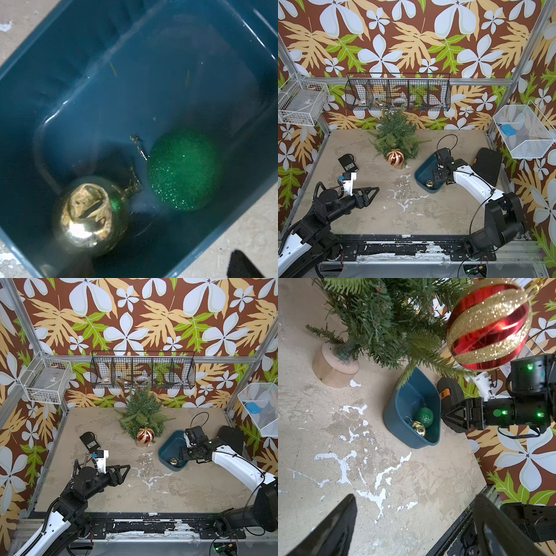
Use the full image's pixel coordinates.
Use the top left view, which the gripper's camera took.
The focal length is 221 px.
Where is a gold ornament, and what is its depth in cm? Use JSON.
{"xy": [90, 215], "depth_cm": 15.3}
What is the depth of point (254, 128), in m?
0.19
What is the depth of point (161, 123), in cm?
19.8
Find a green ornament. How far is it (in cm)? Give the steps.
Pixel: (184, 169)
Opposite edges: (163, 203), (205, 134)
Span in pixels = √((205 − 163)² + (203 − 134)²) = 81 px
Physical span ≈ 5.4 cm
Depth = focal length × physical span / span in pixels = 221 × 5.4 / 81 = 14.7 cm
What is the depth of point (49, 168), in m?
0.20
